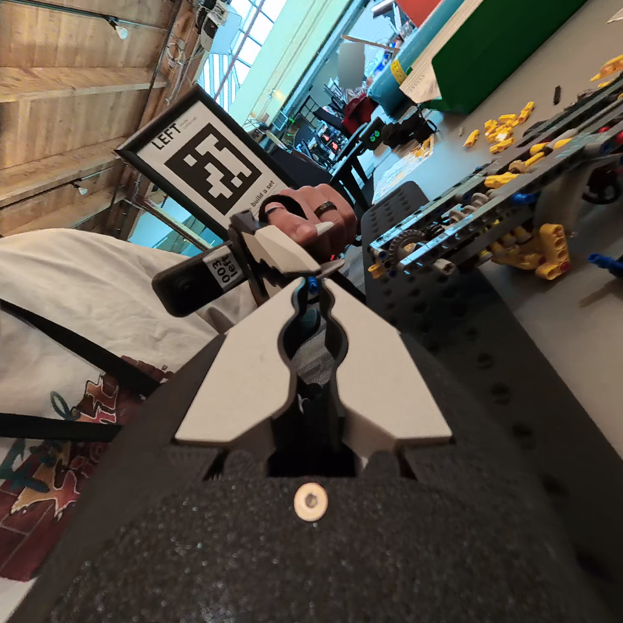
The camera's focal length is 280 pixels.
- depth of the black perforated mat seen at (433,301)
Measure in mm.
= 210
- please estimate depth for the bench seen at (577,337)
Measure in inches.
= 5.6
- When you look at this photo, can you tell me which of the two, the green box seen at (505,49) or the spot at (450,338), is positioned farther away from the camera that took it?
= green box seen at (505,49)
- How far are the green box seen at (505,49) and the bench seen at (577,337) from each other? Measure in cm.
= 47.3
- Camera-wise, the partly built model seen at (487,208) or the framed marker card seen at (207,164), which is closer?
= partly built model
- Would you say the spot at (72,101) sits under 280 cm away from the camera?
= no
